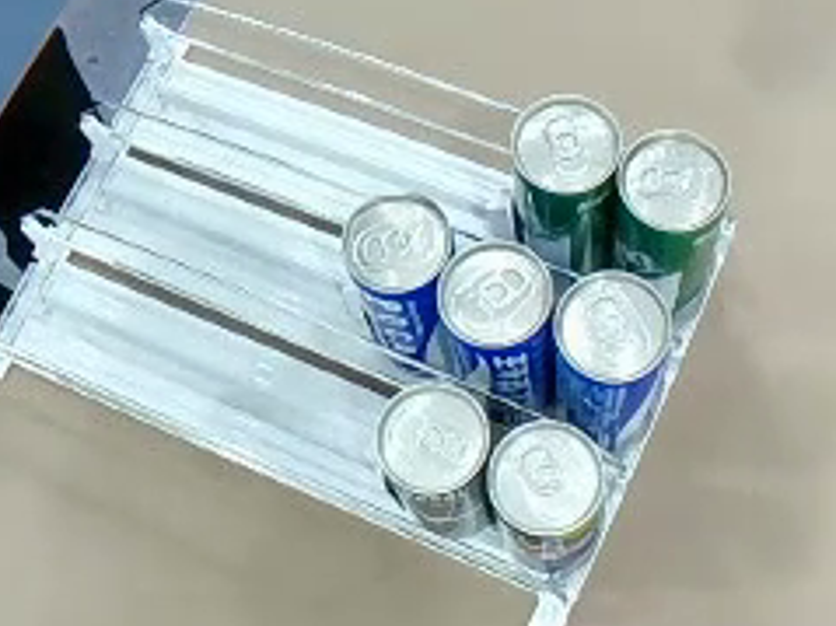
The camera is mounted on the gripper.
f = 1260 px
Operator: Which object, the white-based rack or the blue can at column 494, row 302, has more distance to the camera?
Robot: the white-based rack
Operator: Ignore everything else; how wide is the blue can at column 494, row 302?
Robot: 46 mm
